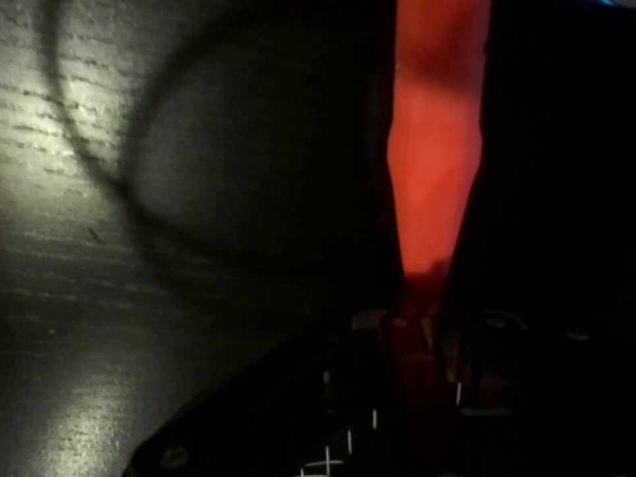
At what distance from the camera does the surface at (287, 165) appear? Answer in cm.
16.1
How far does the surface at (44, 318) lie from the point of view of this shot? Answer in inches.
6.9
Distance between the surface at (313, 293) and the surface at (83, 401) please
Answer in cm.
9.7
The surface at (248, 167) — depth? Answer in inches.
6.3
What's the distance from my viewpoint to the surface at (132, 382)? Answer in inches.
7.3
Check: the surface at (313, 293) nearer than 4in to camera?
no
